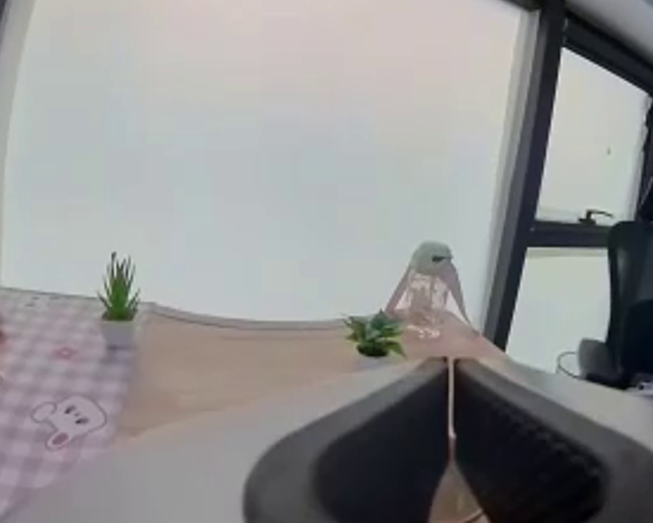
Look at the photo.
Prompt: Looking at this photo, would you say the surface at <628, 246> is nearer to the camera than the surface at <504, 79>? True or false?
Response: True.

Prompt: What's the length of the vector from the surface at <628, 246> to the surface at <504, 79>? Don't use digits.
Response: Seven hundred twenty-four millimetres.

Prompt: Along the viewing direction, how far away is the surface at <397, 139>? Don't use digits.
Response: One thousand twenty-five millimetres.

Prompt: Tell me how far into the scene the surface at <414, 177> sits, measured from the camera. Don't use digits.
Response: One thousand seventy millimetres.

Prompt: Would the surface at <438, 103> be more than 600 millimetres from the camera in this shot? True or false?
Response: True.

